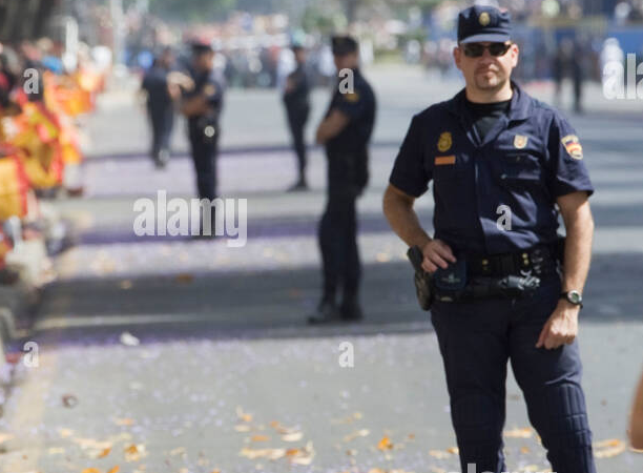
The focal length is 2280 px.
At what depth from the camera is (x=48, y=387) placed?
13480 millimetres

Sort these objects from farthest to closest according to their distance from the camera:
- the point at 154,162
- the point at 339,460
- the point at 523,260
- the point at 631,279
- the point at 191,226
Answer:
the point at 154,162 → the point at 191,226 → the point at 631,279 → the point at 339,460 → the point at 523,260

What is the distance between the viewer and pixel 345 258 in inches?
618

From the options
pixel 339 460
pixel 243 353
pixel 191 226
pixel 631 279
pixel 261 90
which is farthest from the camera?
pixel 261 90

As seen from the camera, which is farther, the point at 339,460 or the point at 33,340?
the point at 33,340

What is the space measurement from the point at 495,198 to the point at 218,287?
1106 centimetres

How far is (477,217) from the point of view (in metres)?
7.67

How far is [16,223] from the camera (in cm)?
1931

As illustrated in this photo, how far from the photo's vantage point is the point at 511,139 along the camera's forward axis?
25.2ft

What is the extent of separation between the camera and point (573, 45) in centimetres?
5646

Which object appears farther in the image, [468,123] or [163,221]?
[163,221]

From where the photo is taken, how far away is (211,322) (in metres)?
16.3

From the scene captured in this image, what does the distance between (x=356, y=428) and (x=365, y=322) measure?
4.24 metres

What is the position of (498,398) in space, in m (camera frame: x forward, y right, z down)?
(7.86, 0.61, 0.56)

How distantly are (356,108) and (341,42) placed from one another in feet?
2.15

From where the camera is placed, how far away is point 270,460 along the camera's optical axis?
10.9 m

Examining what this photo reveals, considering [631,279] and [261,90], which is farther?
[261,90]

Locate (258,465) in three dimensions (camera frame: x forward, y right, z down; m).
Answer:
(10.77, -0.30, 1.08)

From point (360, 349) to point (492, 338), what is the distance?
681cm

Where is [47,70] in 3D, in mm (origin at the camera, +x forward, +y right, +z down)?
(31089, -3751, -2272)

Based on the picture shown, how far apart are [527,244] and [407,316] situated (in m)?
8.44

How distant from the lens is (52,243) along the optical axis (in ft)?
76.0

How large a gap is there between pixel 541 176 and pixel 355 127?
8.38 meters
